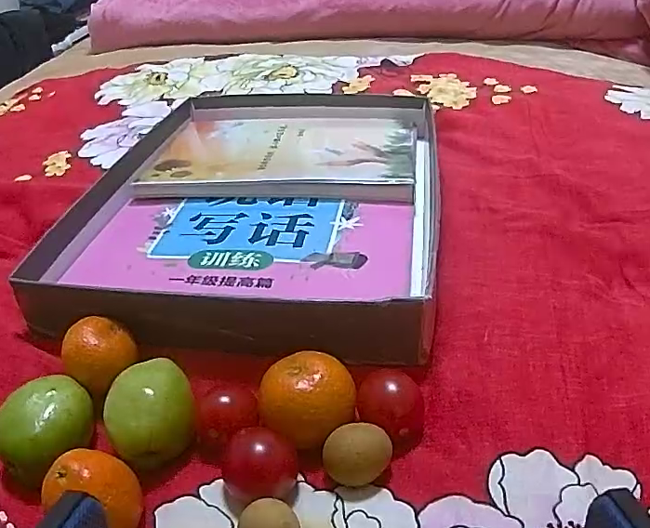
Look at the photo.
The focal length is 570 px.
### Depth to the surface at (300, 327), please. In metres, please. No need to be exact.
0.26 metres.

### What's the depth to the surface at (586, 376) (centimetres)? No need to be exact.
24 centimetres.

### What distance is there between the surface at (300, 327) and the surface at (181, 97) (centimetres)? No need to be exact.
42 centimetres.

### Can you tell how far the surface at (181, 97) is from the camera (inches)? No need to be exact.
23 inches.

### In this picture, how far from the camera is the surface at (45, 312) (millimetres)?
285 millimetres.

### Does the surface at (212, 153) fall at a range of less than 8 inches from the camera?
Nope.

